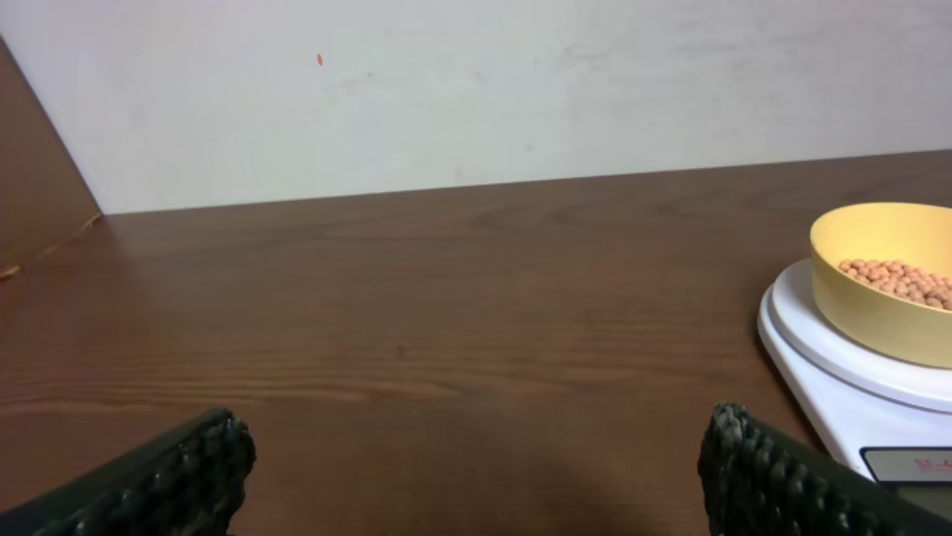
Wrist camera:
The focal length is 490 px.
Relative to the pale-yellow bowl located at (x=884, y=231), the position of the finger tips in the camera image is lower.
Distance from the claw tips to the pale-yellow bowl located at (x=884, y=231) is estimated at 351 millimetres.
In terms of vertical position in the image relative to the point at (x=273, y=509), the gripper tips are further up.
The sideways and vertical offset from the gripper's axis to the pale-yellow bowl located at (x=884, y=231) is 267 millimetres to the right and 44 millimetres down.
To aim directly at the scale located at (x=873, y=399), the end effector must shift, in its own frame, down.
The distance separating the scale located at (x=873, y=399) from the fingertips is 271 millimetres.
